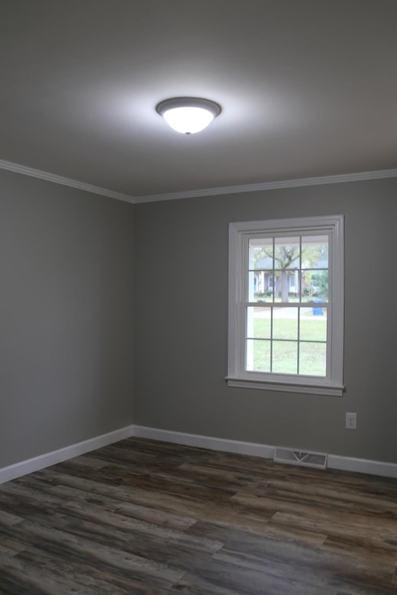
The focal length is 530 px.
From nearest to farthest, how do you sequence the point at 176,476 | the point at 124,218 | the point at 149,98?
1. the point at 149,98
2. the point at 176,476
3. the point at 124,218

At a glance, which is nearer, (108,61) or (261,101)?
(108,61)

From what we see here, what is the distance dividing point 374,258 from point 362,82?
2.06 metres

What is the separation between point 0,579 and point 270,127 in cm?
286

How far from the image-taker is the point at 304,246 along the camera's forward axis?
4.68 m

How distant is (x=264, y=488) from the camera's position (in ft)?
13.0

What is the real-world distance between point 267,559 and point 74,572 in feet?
3.36

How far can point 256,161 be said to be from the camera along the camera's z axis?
3.95 metres

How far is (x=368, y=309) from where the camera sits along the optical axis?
171 inches

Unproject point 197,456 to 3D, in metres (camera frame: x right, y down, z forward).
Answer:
(-0.01, 1.43, 4.72)

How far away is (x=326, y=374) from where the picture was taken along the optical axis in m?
4.55

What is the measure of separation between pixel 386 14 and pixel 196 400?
3.81m

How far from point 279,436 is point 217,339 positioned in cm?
103

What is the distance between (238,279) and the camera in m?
4.89

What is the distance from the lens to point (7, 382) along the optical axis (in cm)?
402

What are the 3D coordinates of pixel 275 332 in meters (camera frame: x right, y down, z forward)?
(0.70, 0.32, 4.81)

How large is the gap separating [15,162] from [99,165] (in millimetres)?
632

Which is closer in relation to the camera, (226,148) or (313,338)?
(226,148)

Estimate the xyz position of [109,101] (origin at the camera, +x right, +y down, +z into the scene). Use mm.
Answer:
(-453, -999, 2705)

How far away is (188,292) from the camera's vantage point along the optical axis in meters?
5.12

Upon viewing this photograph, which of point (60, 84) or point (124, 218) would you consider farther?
point (124, 218)

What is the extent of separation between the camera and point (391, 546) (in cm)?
305

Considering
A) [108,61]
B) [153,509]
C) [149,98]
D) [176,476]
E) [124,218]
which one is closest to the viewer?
[108,61]
